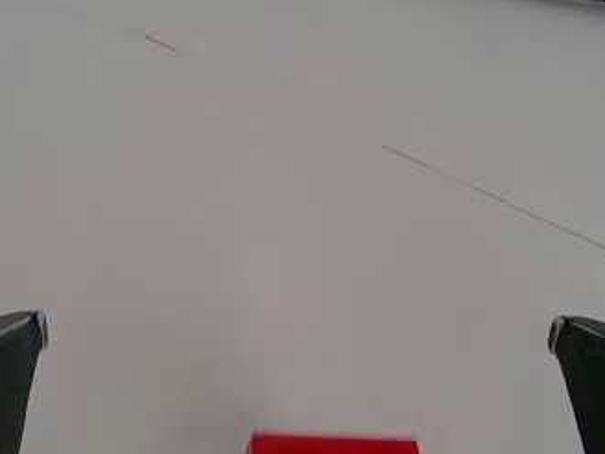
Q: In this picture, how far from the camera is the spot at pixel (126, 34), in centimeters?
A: 24.3 cm
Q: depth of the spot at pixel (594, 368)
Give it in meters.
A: 0.091 m
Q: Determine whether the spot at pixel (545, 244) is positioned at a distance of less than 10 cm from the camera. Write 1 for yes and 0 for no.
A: 0
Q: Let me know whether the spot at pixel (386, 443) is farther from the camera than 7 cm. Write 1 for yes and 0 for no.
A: 1
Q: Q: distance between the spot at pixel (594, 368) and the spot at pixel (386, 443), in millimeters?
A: 45 mm
